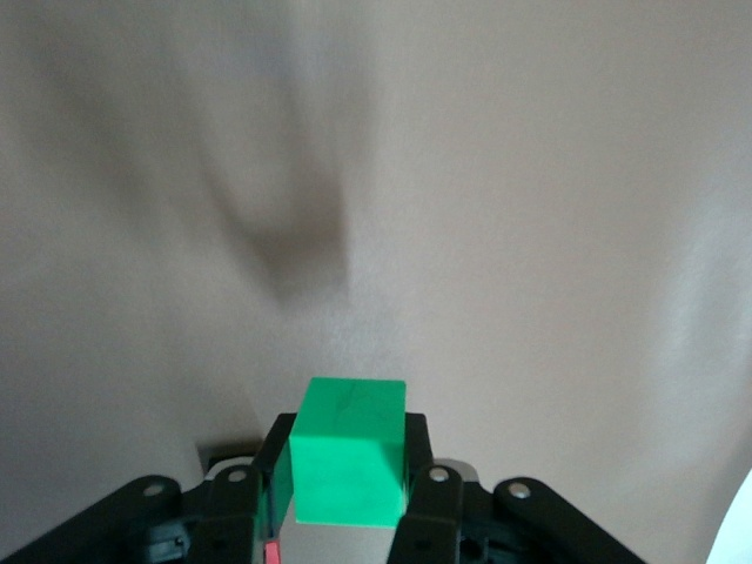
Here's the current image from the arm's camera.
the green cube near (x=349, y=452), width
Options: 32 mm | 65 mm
32 mm
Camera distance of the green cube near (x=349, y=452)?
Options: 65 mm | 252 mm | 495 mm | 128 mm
128 mm
